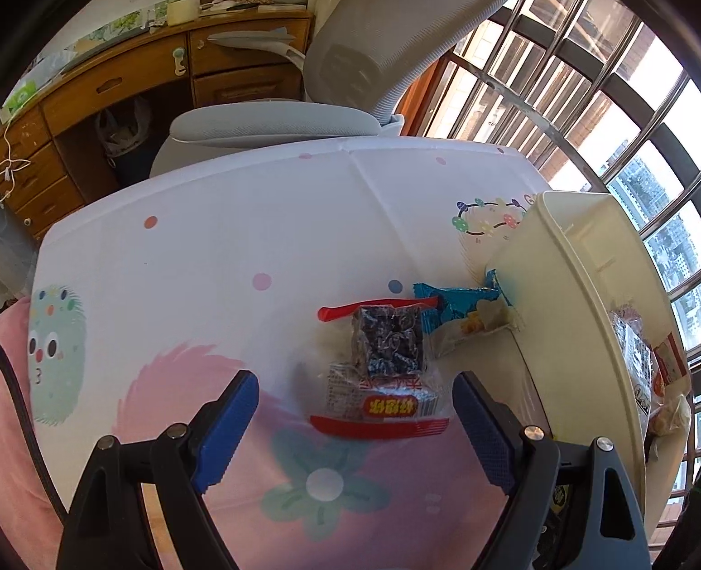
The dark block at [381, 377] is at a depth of 14.7 cm.
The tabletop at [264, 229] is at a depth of 19.5 cm.
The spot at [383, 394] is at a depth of 14.3 cm.
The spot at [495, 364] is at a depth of 18.0 cm.
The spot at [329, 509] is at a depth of 11.9 cm.
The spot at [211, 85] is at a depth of 58.2 cm.
